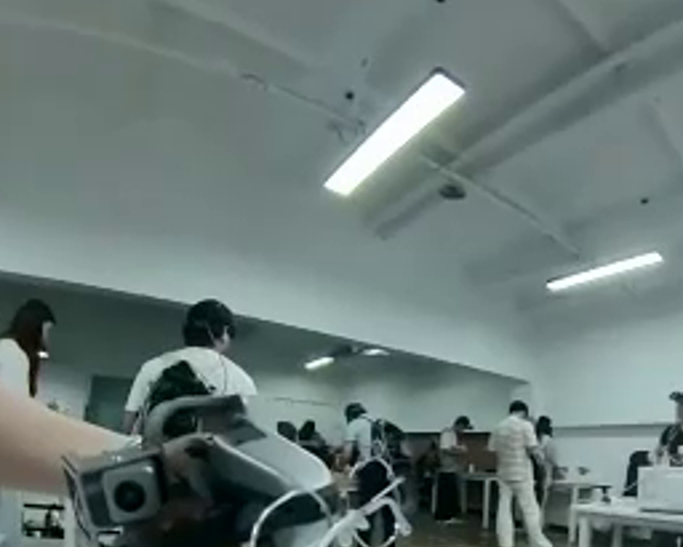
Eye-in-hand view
Which sits closer to the camera, the surface at (158,81) or the surface at (409,284), in this frame? Reply in plain English. -> the surface at (158,81)
Camera-to-surface at (580,302) range? Reply in plain English. -> It's about 4.59 m away.
closer to camera: the surface at (433,38) or the surface at (174,233)? Reply in plain English. -> Closer: the surface at (433,38)
How far does the surface at (348,321) lie from the point of view of this shot? Reply in plain English. -> About 3.89 m.
From where this photo was taken, how far away is the surface at (598,476)? Reply in plain English. -> Roughly 3.55 m.
